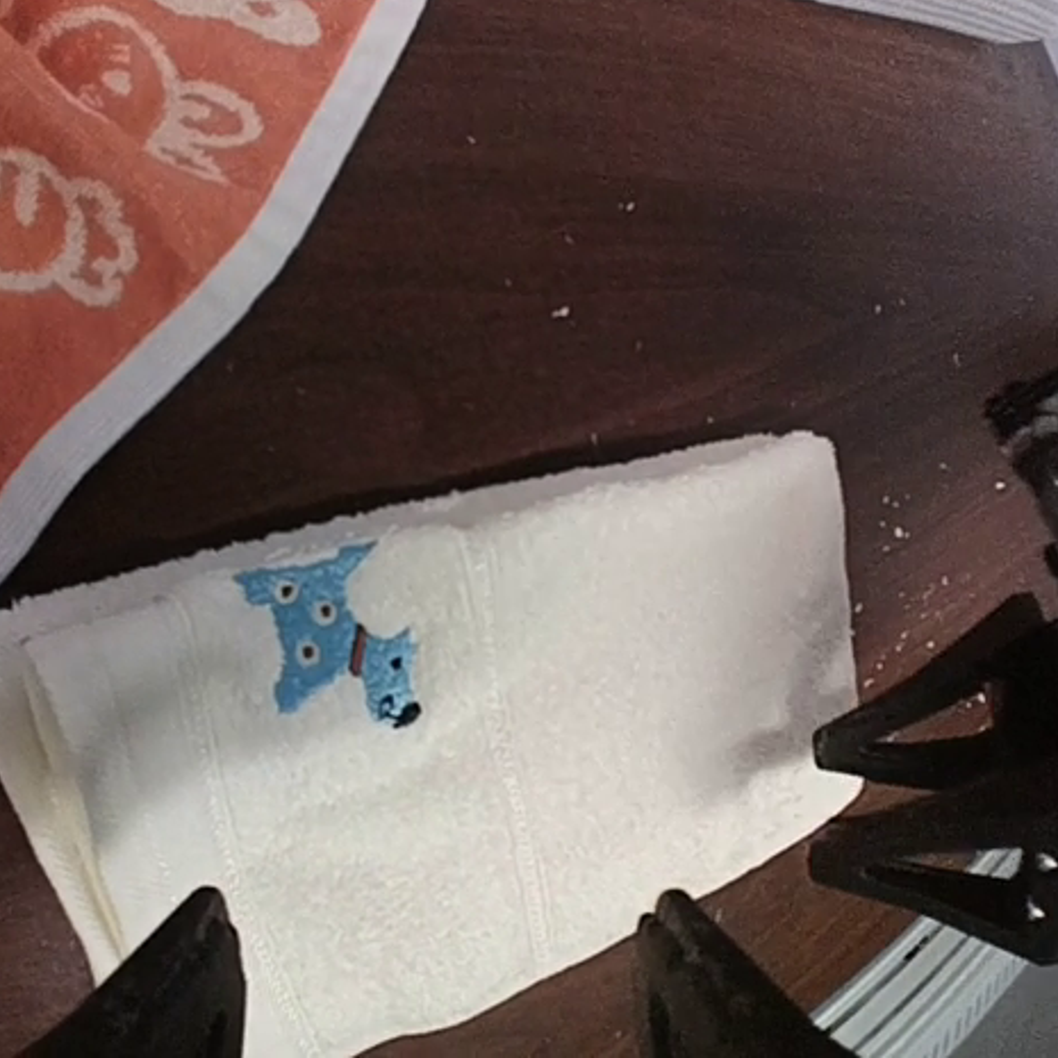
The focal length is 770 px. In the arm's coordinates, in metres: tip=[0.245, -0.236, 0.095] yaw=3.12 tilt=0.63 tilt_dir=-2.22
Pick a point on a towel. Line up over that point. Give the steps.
Towel: pixel (449, 729)
Going straight down, the gripper lands at: (309, 797)
Error right in the picture ≈ 0.035 m
Error up in the picture ≈ 0.013 m
Picture right, in the arm's axes = (cos(yaw), sin(yaw)) = (cos(3.12), sin(3.12)) = (-1.000, 0.022)
Picture up, in the arm's axes = (-sin(yaw), cos(yaw)) = (-0.022, -1.000)
Move = error right × picture right + error up × picture up = 0.035 × (-1.000, 0.022) + 0.013 × (-0.022, -1.000) = (-0.035, -0.012) m
Target = tip + move = (0.245, -0.236) + (-0.035, -0.012) = (0.210, -0.248) m
Length of the move = √((-0.035)² + (-0.012)²) = 0.037 m
Already lined up (within 0.02 m)? 0.037 ≥ 0.02, so no
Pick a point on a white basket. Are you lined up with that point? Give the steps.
White basket: pixel (986, 1)
Going straight down, the gripper lands at: (309, 797)
Error right in the picture ≈ 0.297 m
Error up in the picture ≈ 0.322 m
Picture right, in the arm's axes = (cos(yaw), sin(yaw)) = (cos(3.12), sin(3.12)) = (-1.000, 0.022)
Picture up, in the arm's axes = (-sin(yaw), cos(yaw)) = (-0.022, -1.000)
Move = error right × picture right + error up × picture up = 0.297 × (-1.000, 0.022) + 0.322 × (-0.022, -1.000) = (-0.304, -0.315) m
Target = tip + move = (0.245, -0.236) + (-0.304, -0.315) = (-0.059, -0.551) m
Length of the move = √((-0.304)² + (-0.315)²) = 0.438 m
Lined up (within 0.02 m)? 0.438 ≥ 0.02, so no
